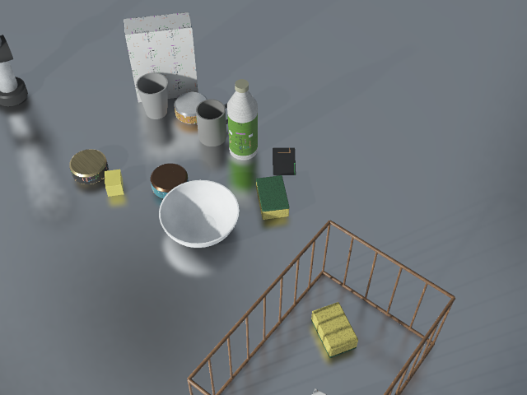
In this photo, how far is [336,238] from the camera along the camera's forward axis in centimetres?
151.8

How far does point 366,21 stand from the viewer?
6.452 feet

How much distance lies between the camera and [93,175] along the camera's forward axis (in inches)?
62.27

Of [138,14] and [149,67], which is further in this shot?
[138,14]

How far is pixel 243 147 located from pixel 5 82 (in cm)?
62.0

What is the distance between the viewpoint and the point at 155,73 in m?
1.694

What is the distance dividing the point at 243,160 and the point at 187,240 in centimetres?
26.4

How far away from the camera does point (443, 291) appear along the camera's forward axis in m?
1.222

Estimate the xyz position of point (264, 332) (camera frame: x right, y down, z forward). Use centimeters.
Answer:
(0.2, 25.8, 133.2)

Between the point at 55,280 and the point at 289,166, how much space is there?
0.585 metres

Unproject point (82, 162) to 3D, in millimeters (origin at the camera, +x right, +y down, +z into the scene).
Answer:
(-417, -81, 1600)

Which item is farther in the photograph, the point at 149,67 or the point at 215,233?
the point at 149,67

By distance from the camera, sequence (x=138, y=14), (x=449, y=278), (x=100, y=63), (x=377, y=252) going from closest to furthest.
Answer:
(x=377, y=252) → (x=449, y=278) → (x=100, y=63) → (x=138, y=14)

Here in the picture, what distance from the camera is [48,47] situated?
74.61 inches

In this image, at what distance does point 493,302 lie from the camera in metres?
1.423

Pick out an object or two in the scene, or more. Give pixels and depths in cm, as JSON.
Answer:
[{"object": "box", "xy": [163, 50], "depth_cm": 165.0}, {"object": "block", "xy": [114, 183], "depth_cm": 156.3}]

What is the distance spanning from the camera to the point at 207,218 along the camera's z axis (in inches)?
60.77

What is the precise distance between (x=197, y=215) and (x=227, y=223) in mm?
77
